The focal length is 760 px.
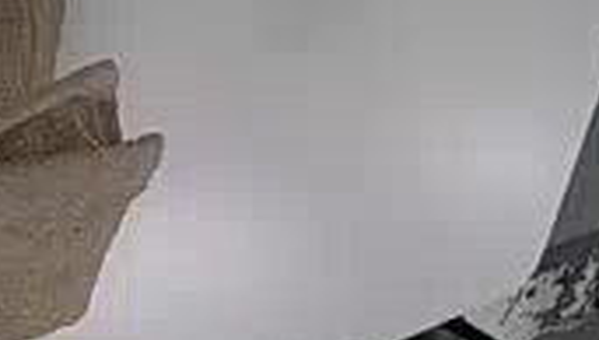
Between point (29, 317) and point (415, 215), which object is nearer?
point (29, 317)

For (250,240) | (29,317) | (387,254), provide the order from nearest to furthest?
(29,317) → (250,240) → (387,254)

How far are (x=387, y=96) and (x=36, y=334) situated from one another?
11.39 inches

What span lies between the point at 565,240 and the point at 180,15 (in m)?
2.84

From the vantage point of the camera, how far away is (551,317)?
3279 mm

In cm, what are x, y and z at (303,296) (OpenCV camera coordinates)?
(0.0, 9.4, 57.1)

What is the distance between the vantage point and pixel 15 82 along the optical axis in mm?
323

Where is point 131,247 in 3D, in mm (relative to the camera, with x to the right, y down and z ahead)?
(-99, 45, 437)

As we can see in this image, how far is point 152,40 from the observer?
392 millimetres

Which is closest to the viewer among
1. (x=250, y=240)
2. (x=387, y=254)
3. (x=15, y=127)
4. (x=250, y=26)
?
(x=15, y=127)

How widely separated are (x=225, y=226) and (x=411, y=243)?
211 mm

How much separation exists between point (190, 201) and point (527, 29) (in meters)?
0.33

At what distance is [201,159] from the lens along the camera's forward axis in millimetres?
449

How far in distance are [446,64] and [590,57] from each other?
205mm

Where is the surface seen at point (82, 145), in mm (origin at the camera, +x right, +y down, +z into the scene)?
(-104, -12, 353)

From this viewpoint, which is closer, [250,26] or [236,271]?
[250,26]

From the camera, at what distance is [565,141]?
757mm

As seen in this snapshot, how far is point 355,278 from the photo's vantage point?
23.98 inches

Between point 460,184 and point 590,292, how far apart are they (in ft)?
10.01

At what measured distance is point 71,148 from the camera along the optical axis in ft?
1.13

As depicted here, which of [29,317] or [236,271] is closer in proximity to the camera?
[29,317]

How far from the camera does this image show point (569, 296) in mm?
3314

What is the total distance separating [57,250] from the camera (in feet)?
1.20
